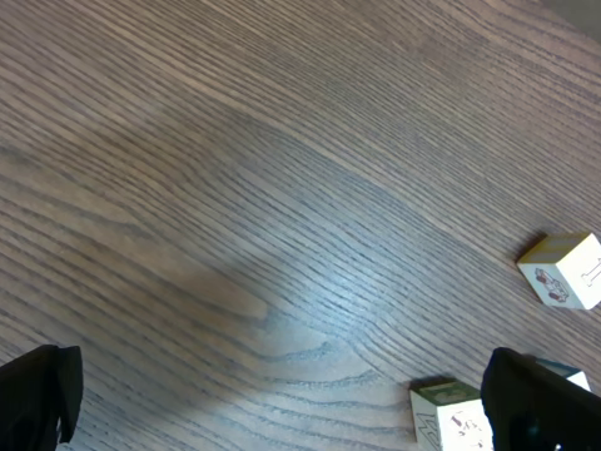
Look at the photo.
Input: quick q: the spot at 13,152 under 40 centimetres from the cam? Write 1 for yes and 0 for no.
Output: 1
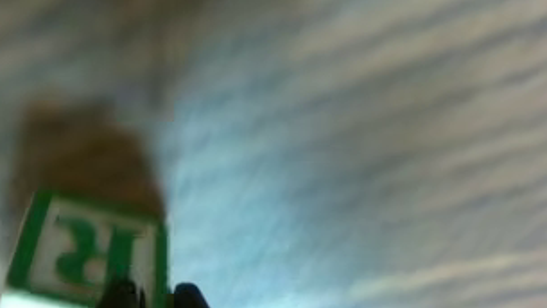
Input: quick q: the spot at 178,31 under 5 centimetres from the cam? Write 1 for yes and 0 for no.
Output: 0
